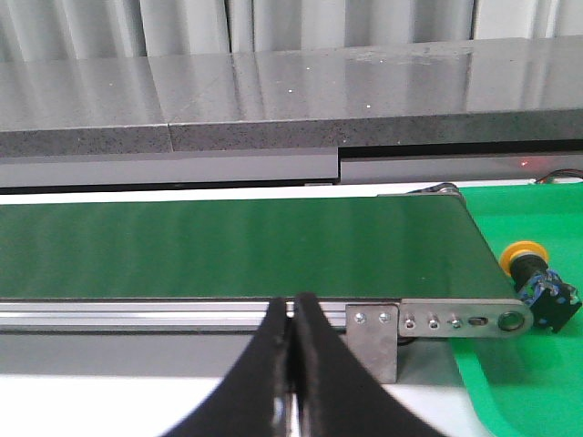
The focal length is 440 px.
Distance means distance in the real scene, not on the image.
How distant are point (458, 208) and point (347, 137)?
8.48 inches

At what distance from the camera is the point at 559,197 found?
0.49 metres

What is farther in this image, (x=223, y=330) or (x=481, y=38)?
(x=481, y=38)

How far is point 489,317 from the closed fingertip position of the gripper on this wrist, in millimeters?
203

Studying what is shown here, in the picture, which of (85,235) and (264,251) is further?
(85,235)

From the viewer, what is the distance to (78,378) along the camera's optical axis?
1.128ft

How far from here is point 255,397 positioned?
71mm

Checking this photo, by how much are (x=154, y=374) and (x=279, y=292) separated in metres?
0.13

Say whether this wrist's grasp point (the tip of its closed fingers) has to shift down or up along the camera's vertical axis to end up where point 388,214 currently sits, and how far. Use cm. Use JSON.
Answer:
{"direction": "up", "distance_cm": 2.7}

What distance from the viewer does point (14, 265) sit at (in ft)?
1.16

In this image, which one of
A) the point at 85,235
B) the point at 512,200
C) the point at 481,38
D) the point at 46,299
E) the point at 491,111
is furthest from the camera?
the point at 481,38

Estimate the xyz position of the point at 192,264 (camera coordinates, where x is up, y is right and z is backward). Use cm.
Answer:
(-4.2, -7.8, -33.8)

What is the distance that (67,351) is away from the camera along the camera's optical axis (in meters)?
0.37

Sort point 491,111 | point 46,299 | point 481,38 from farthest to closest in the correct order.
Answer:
1. point 481,38
2. point 491,111
3. point 46,299

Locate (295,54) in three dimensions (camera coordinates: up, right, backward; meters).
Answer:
(0.344, 0.001, -0.993)

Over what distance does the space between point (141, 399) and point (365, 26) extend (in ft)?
3.06

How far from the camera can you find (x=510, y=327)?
28.0 cm

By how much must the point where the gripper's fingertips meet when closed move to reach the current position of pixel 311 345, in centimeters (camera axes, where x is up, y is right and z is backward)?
(0.5, 0.2, 2.9)

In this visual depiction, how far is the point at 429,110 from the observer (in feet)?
1.85

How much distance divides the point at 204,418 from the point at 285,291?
0.776ft

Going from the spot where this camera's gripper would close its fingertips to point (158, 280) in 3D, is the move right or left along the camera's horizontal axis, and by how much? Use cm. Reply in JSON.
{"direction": "left", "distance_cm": 10.0}

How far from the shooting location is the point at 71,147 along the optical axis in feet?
1.95

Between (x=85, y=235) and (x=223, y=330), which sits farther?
(x=85, y=235)

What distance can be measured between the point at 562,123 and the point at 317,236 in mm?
373

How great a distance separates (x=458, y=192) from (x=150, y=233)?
0.28m

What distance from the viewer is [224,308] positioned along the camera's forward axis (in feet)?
0.99

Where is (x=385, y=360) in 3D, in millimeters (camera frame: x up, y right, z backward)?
(-102, 62, -304)
